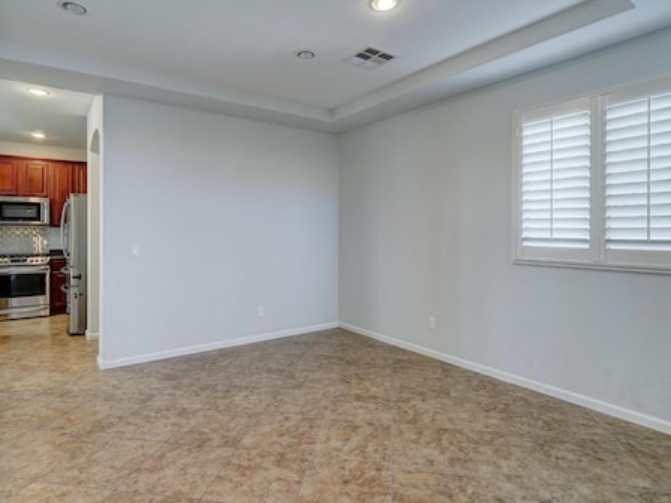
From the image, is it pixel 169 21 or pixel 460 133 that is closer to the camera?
pixel 169 21

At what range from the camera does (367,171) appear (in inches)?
203

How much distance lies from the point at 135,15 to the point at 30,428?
2.83 m

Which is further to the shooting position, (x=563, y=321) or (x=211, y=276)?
(x=211, y=276)

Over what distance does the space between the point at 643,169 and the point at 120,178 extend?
4281mm

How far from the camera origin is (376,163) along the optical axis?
5016mm

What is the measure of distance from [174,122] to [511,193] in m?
3.36

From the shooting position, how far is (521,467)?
244 centimetres

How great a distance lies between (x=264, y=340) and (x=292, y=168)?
2.12m

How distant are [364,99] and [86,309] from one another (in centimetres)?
439

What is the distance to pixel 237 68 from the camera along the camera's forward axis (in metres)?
3.61

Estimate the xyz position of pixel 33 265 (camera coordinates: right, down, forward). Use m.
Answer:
(-4.72, 0.21, 6.51)

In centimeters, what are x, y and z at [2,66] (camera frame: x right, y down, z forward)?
(-261, -145, 317)

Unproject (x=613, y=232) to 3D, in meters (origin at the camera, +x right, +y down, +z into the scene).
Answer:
(1.95, -0.14, 3.00)

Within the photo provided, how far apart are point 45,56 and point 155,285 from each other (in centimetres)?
220

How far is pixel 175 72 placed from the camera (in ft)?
12.1

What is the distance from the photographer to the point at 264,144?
4.95 metres

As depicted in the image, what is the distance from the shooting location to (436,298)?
4.38 metres

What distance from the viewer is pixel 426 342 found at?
4.51m

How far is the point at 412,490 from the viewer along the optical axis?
2225 mm

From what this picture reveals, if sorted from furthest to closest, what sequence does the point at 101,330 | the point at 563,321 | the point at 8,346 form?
1. the point at 8,346
2. the point at 101,330
3. the point at 563,321

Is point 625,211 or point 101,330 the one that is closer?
point 625,211

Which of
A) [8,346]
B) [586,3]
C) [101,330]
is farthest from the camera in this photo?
[8,346]
